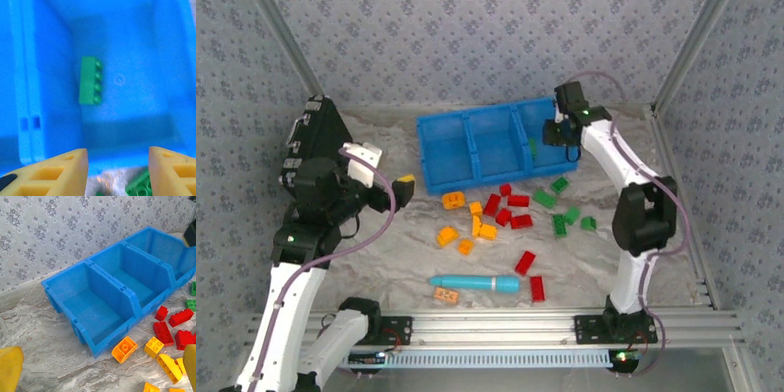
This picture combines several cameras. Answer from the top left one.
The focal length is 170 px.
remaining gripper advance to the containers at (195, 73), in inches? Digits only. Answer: 2.4
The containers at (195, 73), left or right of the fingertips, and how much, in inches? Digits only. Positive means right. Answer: 2.5
